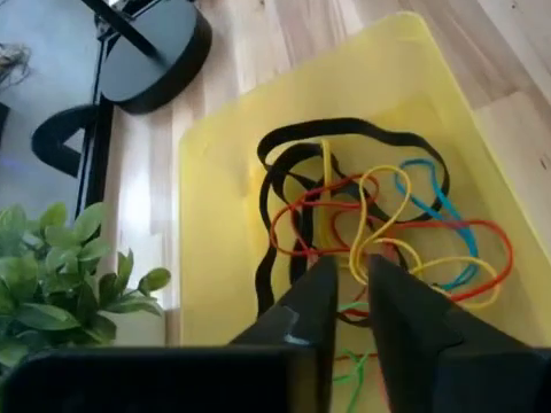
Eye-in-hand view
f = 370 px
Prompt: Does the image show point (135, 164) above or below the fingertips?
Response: above

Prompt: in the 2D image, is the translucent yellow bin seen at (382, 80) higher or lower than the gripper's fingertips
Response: higher

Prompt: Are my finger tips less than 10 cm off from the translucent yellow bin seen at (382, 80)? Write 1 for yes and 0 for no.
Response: 0

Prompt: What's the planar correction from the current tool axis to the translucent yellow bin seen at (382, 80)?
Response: 2.9 cm right, 5.2 cm up

